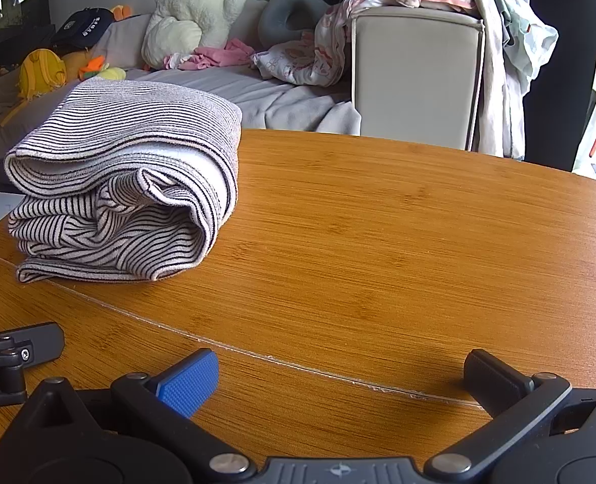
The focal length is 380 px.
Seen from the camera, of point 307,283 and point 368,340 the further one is point 307,283.
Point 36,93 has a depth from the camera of 143.3cm.
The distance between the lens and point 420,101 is 63.4cm.
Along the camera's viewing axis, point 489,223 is 23.2cm out.
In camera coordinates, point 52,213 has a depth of 19.4cm.
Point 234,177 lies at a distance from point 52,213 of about 11.6cm.
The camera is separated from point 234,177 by 21.2cm.
